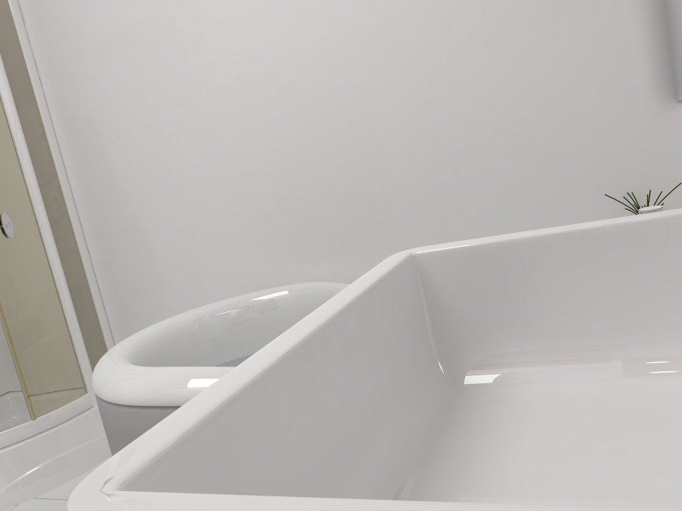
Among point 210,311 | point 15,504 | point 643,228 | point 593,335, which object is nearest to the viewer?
point 643,228

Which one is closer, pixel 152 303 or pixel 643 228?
pixel 643 228

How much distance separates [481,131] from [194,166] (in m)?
1.21

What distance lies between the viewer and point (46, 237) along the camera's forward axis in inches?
102

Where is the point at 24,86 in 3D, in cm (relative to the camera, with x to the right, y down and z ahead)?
(-141, -75, 264)

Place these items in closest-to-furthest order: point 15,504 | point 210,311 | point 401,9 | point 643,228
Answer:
point 643,228 → point 401,9 → point 210,311 → point 15,504

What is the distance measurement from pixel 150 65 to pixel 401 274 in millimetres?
2084

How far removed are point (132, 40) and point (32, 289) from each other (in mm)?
1139

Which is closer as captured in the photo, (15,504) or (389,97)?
(389,97)

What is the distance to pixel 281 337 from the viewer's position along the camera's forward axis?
0.54m

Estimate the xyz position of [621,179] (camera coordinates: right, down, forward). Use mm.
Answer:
(906, -247, 1911)

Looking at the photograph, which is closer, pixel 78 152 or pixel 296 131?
pixel 296 131

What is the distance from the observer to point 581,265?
765 millimetres

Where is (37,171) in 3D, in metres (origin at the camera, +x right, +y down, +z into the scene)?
(-1.35, -0.37, 2.62)

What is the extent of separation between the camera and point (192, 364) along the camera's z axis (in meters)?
2.16

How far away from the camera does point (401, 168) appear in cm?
218

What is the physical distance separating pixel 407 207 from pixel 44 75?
5.96ft

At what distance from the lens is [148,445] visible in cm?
36

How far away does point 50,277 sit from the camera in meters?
2.60

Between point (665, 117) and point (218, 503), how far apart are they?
196 centimetres

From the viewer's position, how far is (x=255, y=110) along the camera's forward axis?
2.35 meters

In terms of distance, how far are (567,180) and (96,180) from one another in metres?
2.04

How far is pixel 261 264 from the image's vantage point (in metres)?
2.50
